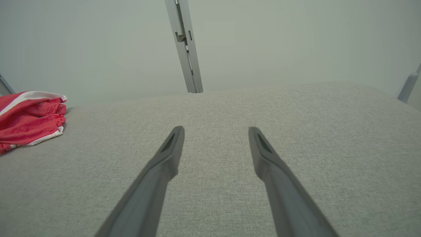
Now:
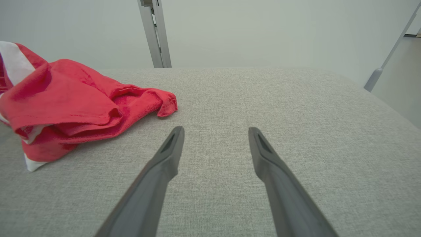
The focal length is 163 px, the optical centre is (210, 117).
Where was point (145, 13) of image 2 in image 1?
[180, 45]
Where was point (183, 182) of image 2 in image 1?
[233, 187]
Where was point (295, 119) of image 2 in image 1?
[326, 132]
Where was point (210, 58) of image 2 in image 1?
[237, 79]
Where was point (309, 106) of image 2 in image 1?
[339, 120]
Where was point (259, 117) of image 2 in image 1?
[292, 131]
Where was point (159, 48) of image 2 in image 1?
[191, 71]
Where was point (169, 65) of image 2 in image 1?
[201, 87]
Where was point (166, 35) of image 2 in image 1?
[197, 62]
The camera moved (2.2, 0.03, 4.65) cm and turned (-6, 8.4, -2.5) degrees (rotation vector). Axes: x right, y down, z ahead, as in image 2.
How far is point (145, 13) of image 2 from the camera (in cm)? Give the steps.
Match in image 1: (180, 45)
Lens distortion: small
Corrected for the turn = (180, 45) rotated by (6, -8.4, 2.5) degrees = (156, 18)
Parallax in x = 156 - 145 = 11 px
Pixels from centre = 156 - 210 = -54 px
Depth = (focal length · move right - pixels from centre · move ahead) / parallax = (163 · 2.2 - (-54) · 4.65) / 11 = (358.6 - (-251.1)) / 11 = 609.7 / 11 = 55.4 cm
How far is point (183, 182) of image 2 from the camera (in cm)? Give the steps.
Match in image 1: (233, 187)
Lens distortion: small
Corrected for the turn = (233, 187) rotated by (6, -8.4, 2.5) degrees = (206, 167)
Parallax in x = 206 - 183 = 23 px
Pixels from centre = 206 - 210 = -4 px
Depth = (focal length · move right - pixels from centre · move ahead) / parallax = (163 · 2.2 - (-4) · 4.65) / 23 = (358.6 - (-18.6)) / 23 = 377.2 / 23 = 16.4 cm
